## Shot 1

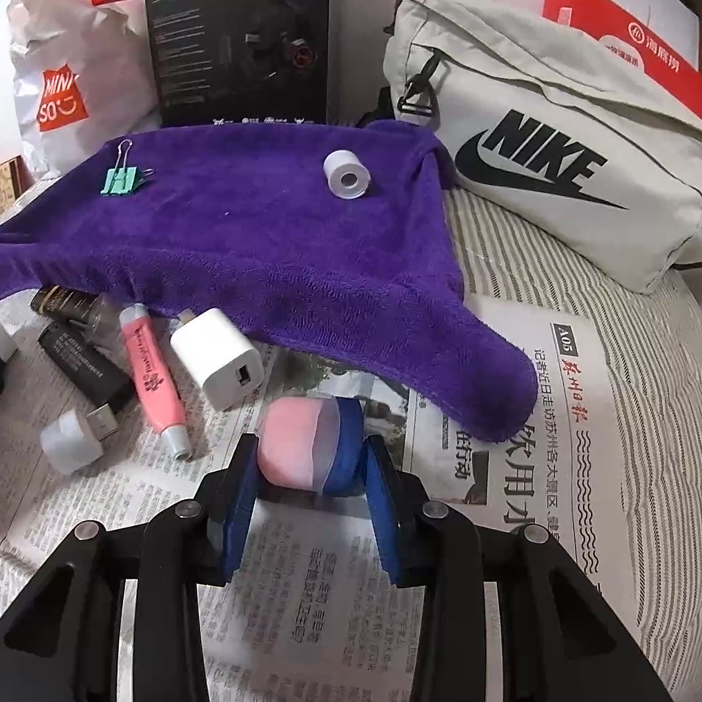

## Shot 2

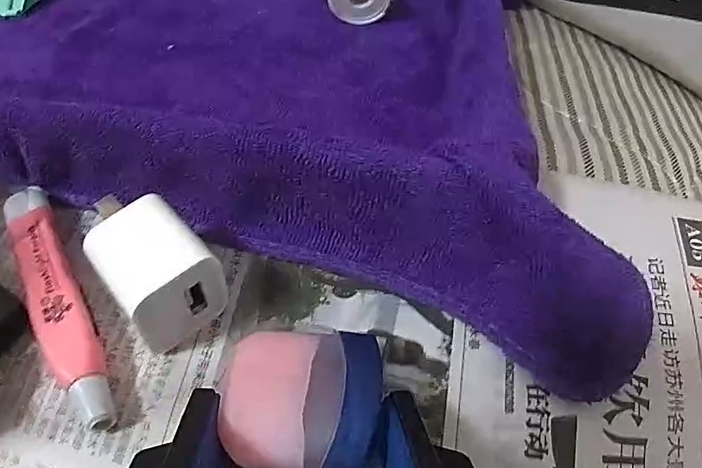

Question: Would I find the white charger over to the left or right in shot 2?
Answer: left

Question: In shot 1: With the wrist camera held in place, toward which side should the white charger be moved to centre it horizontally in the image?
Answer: right

